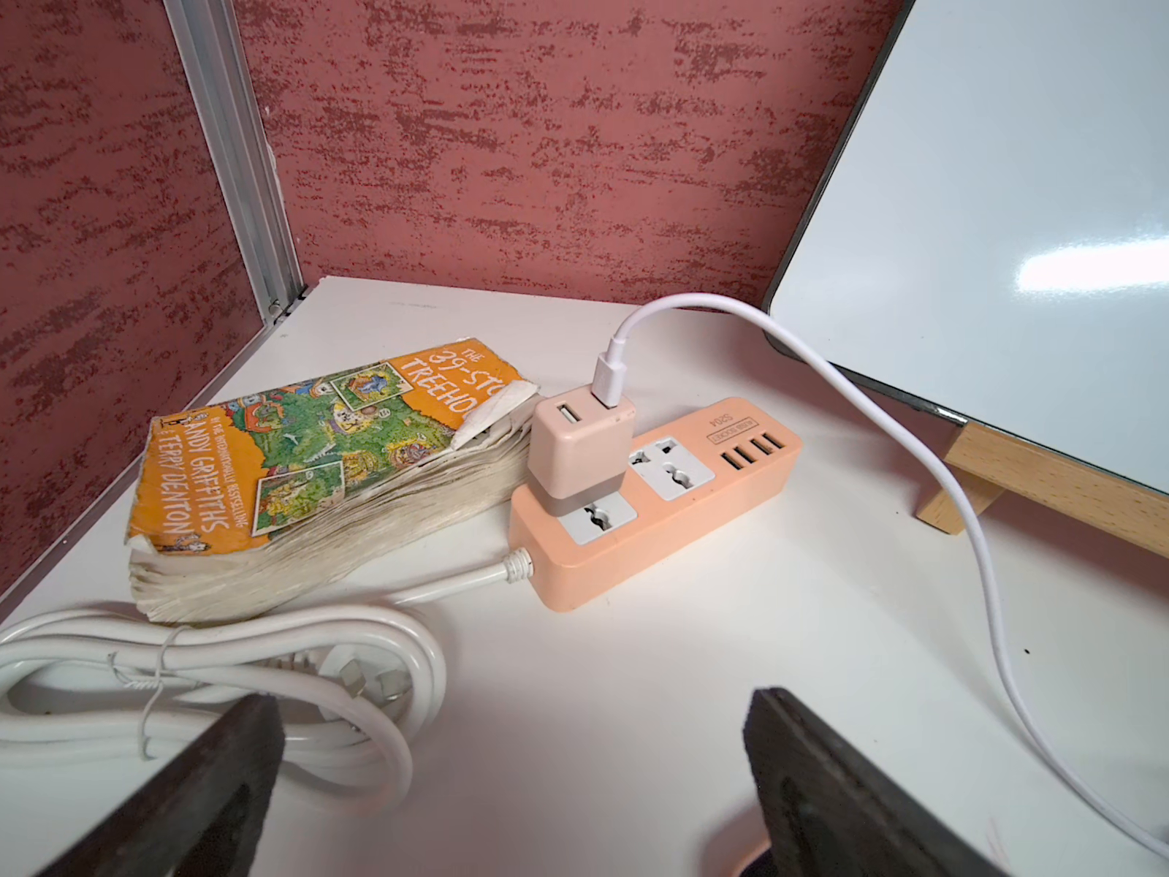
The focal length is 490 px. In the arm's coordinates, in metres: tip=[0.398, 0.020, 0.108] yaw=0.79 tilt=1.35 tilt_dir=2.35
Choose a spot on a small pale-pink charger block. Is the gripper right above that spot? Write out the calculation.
Small pale-pink charger block: pixel (579, 454)
Going straight down, the gripper lands at: (501, 858)
Offset right in the image ≈ 0.028 m
Offset up in the image ≈ 0.108 m
Image right, in the arm's axes = (cos(yaw), sin(yaw)) = (cos(0.79), sin(0.79)) = (0.704, 0.710)
Image up, in the arm's axes = (-sin(yaw), cos(yaw)) = (-0.710, 0.704)
Move = offset right × image right + offset up × image up = 0.028 × (0.704, 0.710) + 0.108 × (-0.710, 0.704) = (-0.057, 0.096) m
Target = tip + move = (0.398, 0.020) + (-0.057, 0.096) = (0.341, 0.116) m
Length of the move = √((-0.057)² + 0.096²) = 0.112 m
Lined up (within 0.02 m)? 0.112 ≥ 0.02, so no
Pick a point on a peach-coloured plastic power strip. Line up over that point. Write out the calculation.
Peach-coloured plastic power strip: pixel (676, 500)
Going straight down, the gripper lands at: (501, 858)
Offset right in the image ≈ 0.079 m
Offset up in the image ≈ 0.119 m
Image right, in the arm's axes = (cos(yaw), sin(yaw)) = (cos(0.79), sin(0.79)) = (0.704, 0.710)
Image up, in the arm's axes = (-sin(yaw), cos(yaw)) = (-0.710, 0.704)
Move = offset right × image right + offset up × image up = 0.079 × (0.704, 0.710) + 0.119 × (-0.710, 0.704) = (-0.029, 0.140) m
Target = tip + move = (0.398, 0.020) + (-0.029, 0.140) = (0.369, 0.160) m
Length of the move = √((-0.029)² + 0.140²) = 0.143 m
Lined up before moving (within 0.02 m)? 0.143 ≥ 0.02, so no
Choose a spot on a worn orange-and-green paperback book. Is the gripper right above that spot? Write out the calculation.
Worn orange-and-green paperback book: pixel (289, 464)
Going straight down, the gripper lands at: (501, 858)
Offset right in the image ≈ -0.108 m
Offset up in the image ≈ 0.136 m
Image right, in the arm's axes = (cos(yaw), sin(yaw)) = (cos(0.79), sin(0.79)) = (0.704, 0.710)
Image up, in the arm's axes = (-sin(yaw), cos(yaw)) = (-0.710, 0.704)
Move = offset right × image right + offset up × image up = -0.108 × (0.704, 0.710) + 0.136 × (-0.710, 0.704) = (-0.173, 0.019) m
Target = tip + move = (0.398, 0.020) + (-0.173, 0.019) = (0.225, 0.039) m
Length of the move = √((-0.173)² + 0.019²) = 0.174 m
Lined up (within 0.02 m)? 0.174 ≥ 0.02, so no
